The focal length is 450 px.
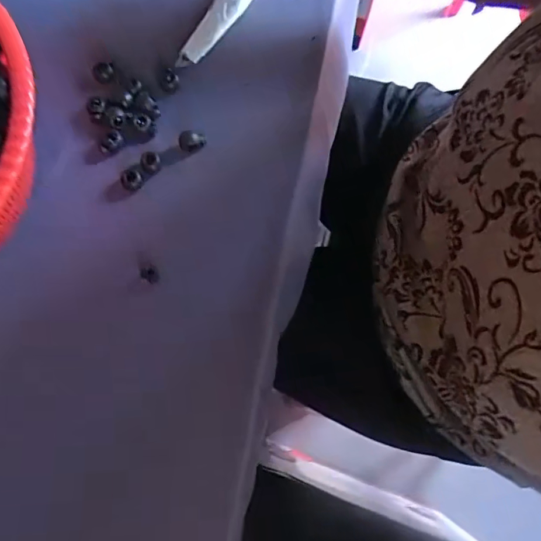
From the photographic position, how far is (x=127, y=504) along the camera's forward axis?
1.291ft

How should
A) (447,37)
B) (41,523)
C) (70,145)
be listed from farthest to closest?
(447,37) > (41,523) > (70,145)

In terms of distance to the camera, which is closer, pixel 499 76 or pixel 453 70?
pixel 499 76

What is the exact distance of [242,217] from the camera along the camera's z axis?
35.9 centimetres

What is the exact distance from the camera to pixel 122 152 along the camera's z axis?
326mm

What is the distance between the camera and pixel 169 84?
13.32 inches

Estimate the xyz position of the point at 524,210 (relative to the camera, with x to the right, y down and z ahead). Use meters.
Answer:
(0.116, -0.027, 0.206)

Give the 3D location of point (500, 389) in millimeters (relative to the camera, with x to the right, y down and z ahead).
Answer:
(113, 59, 221)

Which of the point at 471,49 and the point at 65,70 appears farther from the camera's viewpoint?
the point at 471,49

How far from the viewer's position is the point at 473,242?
235 millimetres

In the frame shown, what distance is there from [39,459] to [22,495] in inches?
1.16

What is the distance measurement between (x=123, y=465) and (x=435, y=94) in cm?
45.7

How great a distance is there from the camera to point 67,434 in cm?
40.6

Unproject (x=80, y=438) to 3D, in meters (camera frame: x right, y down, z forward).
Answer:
(-0.171, 0.152, 0.407)

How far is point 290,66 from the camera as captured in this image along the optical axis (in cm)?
36.0

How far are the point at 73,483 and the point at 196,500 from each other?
108mm

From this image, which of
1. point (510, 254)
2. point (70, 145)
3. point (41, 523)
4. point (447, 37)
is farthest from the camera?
point (447, 37)

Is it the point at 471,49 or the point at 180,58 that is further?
the point at 471,49

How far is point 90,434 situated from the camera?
0.41m

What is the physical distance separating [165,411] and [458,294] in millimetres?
291

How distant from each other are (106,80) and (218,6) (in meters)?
0.11

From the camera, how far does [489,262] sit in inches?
8.82

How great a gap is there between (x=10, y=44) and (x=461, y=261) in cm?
27.6
